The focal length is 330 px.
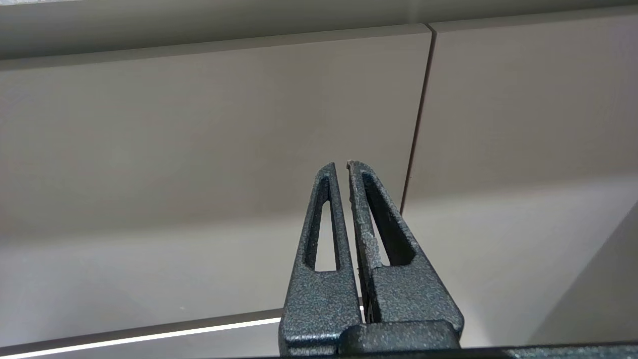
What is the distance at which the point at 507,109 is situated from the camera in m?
0.22

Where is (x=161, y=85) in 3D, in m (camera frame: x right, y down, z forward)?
(-0.085, -0.050, 0.176)

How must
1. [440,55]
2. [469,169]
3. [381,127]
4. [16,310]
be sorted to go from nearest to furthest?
[440,55]
[381,127]
[469,169]
[16,310]

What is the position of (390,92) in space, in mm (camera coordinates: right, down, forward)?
(43, -52, 197)

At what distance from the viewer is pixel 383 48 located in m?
0.18

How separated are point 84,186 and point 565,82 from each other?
1.054 ft

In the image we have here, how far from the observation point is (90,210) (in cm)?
23.2

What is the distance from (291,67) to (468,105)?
0.12 meters

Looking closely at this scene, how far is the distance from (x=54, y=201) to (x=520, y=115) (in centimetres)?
32.3

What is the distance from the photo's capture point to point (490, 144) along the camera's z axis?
0.24 meters

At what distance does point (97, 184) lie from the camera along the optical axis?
0.22 meters

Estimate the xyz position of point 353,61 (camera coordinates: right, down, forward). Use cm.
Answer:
(1.9, -6.5, 18.0)

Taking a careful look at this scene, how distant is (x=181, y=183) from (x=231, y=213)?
47 mm

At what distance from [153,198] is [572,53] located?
0.29 metres

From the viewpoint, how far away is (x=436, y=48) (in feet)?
0.59

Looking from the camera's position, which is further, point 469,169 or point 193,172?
point 469,169

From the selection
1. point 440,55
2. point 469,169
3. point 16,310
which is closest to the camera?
point 440,55

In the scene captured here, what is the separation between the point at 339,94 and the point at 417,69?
0.05 meters

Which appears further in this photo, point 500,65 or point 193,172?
point 193,172

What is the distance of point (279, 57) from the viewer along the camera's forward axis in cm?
17.3

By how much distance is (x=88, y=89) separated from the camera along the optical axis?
172 millimetres

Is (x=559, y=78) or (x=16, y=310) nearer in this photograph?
(x=559, y=78)

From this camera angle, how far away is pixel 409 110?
20.7cm
